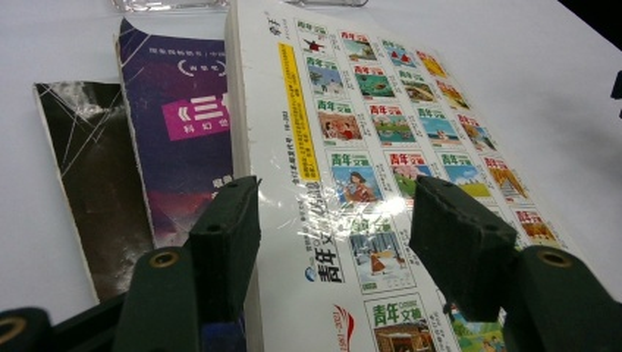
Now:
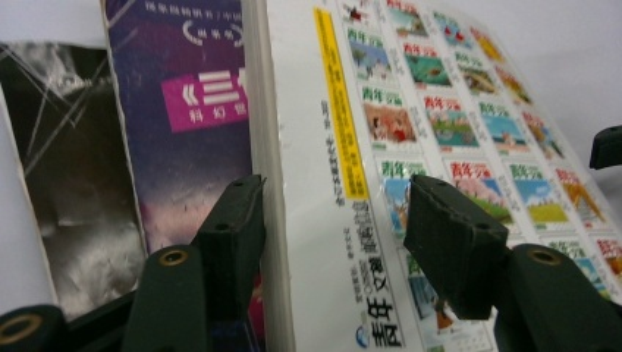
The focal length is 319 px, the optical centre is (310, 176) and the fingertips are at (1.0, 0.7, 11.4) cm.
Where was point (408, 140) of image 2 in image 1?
[355, 138]
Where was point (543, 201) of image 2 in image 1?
[469, 181]
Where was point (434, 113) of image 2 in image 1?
[378, 117]
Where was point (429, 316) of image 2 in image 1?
[365, 262]
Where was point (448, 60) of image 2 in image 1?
[392, 77]
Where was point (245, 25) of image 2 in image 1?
[227, 60]
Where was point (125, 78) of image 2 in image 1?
[135, 103]
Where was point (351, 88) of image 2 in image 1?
[308, 101]
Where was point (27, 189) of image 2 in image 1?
[63, 187]
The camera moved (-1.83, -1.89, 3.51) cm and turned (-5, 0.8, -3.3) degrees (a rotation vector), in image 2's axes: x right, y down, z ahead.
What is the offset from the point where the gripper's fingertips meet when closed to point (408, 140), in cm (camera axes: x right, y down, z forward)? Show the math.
Match in image 1: (355, 138)
Lens distortion: small
Corrected for the turn = (355, 138) rotated by (5, -0.8, 3.3) degrees = (354, 112)
Parallax in x = 354 - 408 = -54 px
Pixels from centre = 354 - 310 = 44 px
Depth = (focal length · move right - pixels from centre · move ahead) / parallax = (319 · (-1.83) - 44 · 3.51) / (-54) = (-583.77 - 154.44) / (-54) = -738.21 / (-54) = 13.7 cm
Right of the camera = (x - centre x) · depth / focal length = (408 - 310) · 13.7 / 319 = 4.2 cm
Down from the camera = (y - centre y) · depth / focal length = (140 - 176) · 13.7 / 319 = -1.5 cm
From the fingertips = (right, down, depth) - fingertips = (4.2, -1.5, 13.7) - (1.0, 0.7, 11.4) = (3.2, -2.2, 2.3) cm
Between the fingers? no
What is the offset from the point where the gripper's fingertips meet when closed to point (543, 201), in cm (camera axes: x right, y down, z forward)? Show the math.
Match in image 1: (469, 181)
Lens distortion: small
Corrected for the turn = (469, 181) rotated by (5, -0.8, 3.3) degrees = (464, 162)
Parallax in x = 464 - 543 = -79 px
Pixels from centre = 464 - 310 = 154 px
Depth = (focal length · move right - pixels from centre · move ahead) / parallax = (319 · (-1.83) - 154 · 3.51) / (-79) = (-583.77 - 540.54) / (-79) = -1124.31 / (-79) = 14.2 cm
Right of the camera = (x - centre x) · depth / focal length = (543 - 310) · 14.2 / 319 = 10.4 cm
Down from the camera = (y - centre y) · depth / focal length = (201 - 176) · 14.2 / 319 = 1.1 cm
From the fingertips = (right, down, depth) - fingertips = (10.4, 1.1, 14.2) - (1.0, 0.7, 11.4) = (9.4, 0.4, 2.8) cm
Between the fingers? no
